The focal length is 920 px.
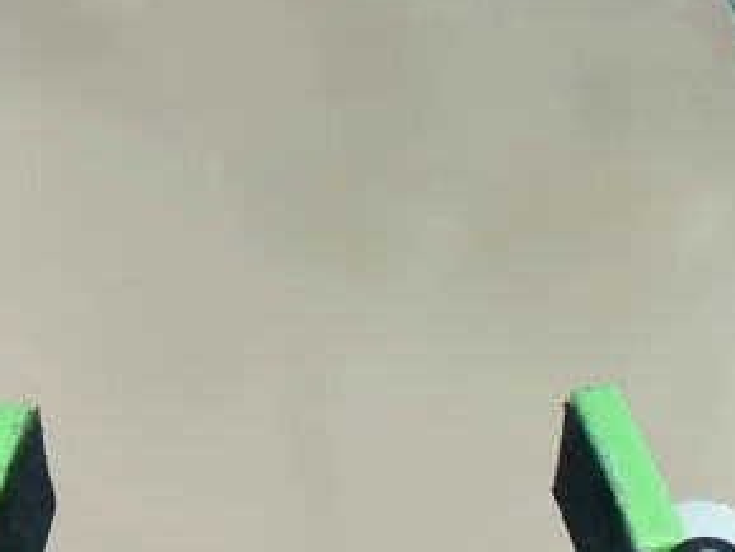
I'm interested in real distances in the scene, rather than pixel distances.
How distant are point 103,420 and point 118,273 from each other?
0.083 meters

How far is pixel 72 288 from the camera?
47.3cm

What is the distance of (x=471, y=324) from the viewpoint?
1.582ft

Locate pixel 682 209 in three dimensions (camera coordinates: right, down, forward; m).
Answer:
(0.187, -0.036, 0.526)

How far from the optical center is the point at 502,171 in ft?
1.739

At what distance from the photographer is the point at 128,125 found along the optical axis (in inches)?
20.73

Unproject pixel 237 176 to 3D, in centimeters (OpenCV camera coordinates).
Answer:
(-7.3, -5.5, 51.4)

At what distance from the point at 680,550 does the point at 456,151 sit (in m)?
0.442

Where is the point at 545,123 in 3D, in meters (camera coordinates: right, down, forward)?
(0.109, -0.091, 0.548)

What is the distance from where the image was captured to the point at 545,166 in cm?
53.3

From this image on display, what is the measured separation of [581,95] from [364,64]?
0.137m

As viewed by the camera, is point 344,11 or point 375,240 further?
point 344,11

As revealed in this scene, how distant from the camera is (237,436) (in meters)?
0.444

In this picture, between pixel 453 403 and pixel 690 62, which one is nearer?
pixel 453 403

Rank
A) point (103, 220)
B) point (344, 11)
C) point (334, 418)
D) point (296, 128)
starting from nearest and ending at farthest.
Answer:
point (334, 418)
point (103, 220)
point (296, 128)
point (344, 11)

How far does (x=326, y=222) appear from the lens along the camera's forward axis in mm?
505

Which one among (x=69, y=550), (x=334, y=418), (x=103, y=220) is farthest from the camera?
(x=103, y=220)

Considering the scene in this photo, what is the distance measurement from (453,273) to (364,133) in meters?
0.102

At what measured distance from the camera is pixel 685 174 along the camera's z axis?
1.767 ft

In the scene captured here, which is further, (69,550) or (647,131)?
(647,131)

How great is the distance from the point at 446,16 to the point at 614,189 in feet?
0.529

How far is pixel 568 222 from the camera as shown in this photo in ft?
1.692

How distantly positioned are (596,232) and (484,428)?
0.447ft
